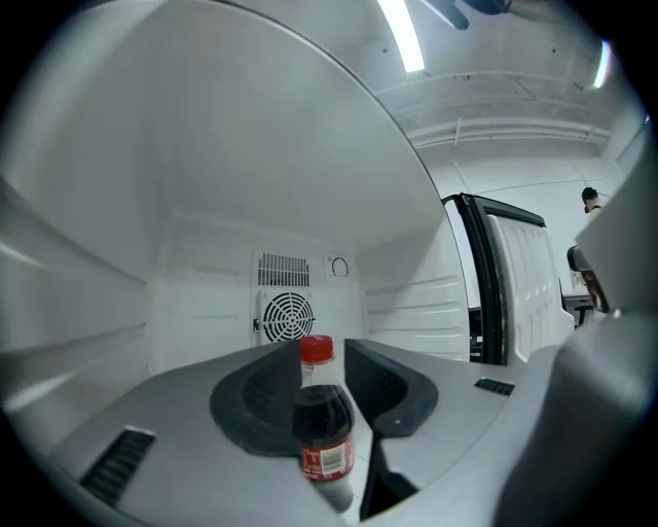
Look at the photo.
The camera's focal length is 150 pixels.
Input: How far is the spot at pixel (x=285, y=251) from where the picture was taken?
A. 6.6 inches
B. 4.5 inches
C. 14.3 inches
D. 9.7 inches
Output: D
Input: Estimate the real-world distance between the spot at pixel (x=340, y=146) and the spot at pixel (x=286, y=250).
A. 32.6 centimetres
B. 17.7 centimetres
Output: B
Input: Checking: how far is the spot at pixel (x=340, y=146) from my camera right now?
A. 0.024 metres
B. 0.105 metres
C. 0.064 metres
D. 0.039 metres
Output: B
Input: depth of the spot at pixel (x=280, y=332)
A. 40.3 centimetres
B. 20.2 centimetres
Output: B
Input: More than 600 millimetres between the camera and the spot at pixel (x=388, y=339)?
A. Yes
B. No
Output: B
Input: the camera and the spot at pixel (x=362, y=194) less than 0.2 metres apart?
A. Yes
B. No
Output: A
